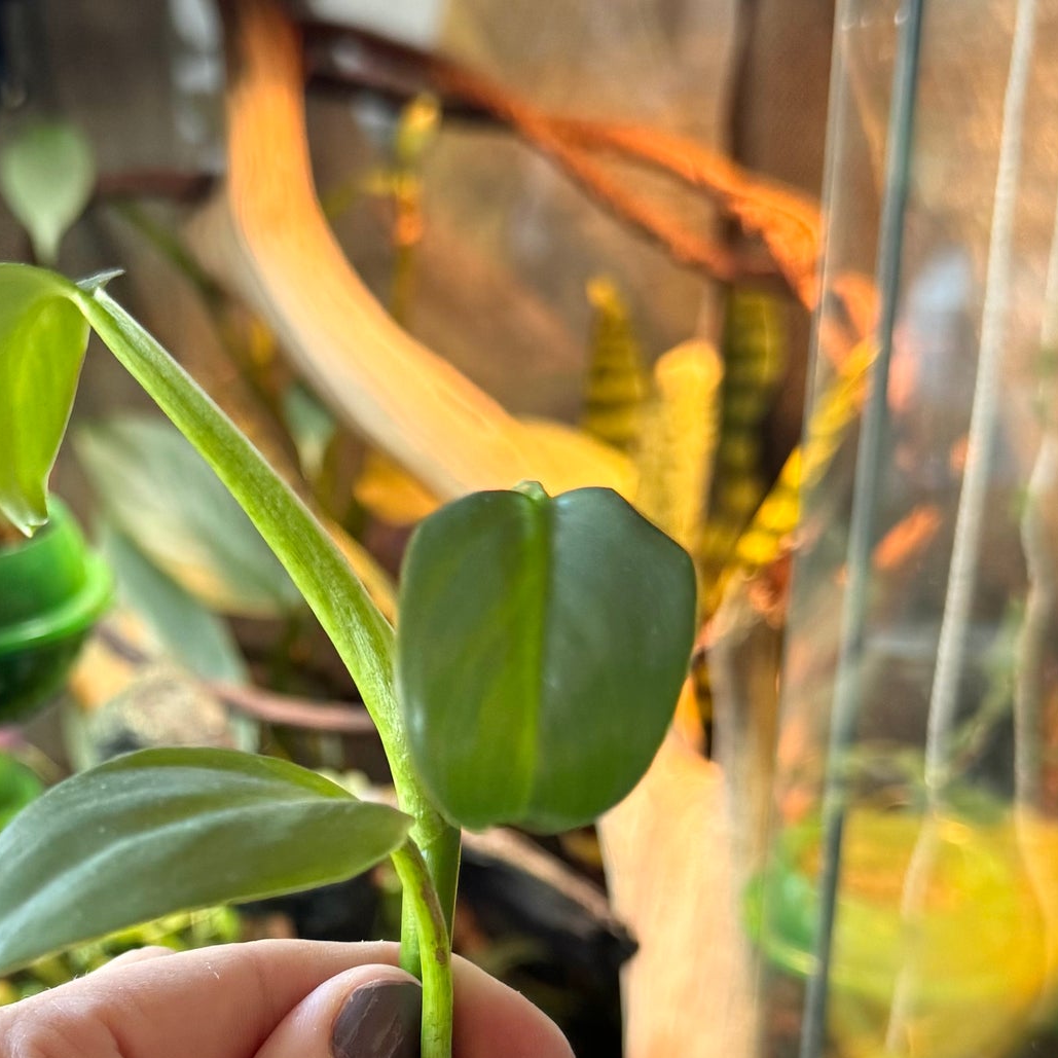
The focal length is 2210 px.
Question: Quick check: how far is the surface at (243,347) from the green stem @ (417,859)?
Answer: 40.0 centimetres

Question: What's the depth of the plant cutting @ (440,693) in this frame?
Answer: 23.7 centimetres

Question: For the surface at (630,250) and the leaf @ (148,856), which is farther from the camera?
Answer: The surface at (630,250)

Question: Camera-wise, the wooden branch @ (597,139) or the green stem @ (417,859), which is closer?
Answer: The green stem

Question: how far away is the surface at (243,347) from the camera in this shot
Answer: 65.5 centimetres

Question: Estimate the distance from the camera to the surface at (157,874).
Answer: 24.6 centimetres

